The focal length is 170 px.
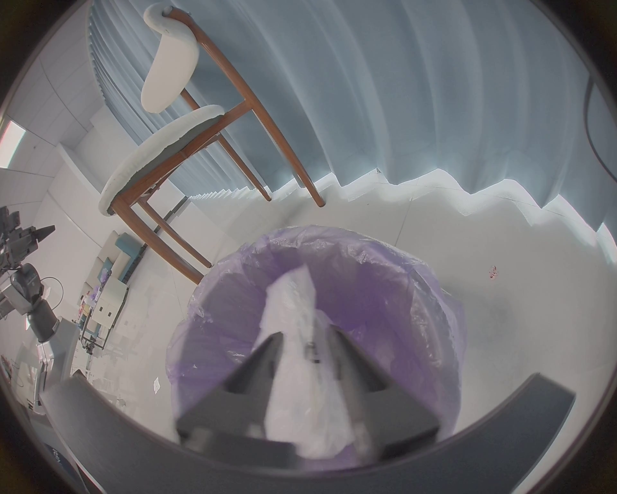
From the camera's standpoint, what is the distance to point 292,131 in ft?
1.63

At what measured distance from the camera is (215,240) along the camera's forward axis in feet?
2.76

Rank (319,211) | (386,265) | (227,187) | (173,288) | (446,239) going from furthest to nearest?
(227,187), (173,288), (319,211), (446,239), (386,265)

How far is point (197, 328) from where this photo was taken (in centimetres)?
14.9

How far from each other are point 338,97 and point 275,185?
49.0 centimetres

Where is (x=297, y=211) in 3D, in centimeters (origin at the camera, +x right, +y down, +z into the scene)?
(-4.0, -14.2, 63.9)

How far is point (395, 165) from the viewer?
38.2cm

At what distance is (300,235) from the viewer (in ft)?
0.47

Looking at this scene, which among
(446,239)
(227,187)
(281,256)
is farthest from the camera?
(227,187)

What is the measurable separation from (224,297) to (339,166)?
1.649ft

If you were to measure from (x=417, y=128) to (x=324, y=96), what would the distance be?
0.25m

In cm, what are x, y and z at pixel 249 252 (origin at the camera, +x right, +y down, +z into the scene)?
(-6.2, 0.5, 17.0)

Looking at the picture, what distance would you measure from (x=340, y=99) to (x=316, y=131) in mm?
114

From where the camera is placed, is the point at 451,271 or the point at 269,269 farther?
the point at 451,271

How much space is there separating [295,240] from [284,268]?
43 millimetres

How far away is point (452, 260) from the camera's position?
0.28m

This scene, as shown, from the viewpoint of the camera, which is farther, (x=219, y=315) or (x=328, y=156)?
(x=328, y=156)

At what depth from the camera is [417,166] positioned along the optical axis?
37.9 cm

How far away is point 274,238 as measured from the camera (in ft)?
0.52

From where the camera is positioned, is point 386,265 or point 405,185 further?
point 405,185

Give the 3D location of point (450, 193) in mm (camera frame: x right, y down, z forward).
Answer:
(399, -151, 364)

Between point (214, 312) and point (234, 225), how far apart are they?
751 millimetres

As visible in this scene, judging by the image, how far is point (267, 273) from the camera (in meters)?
0.18
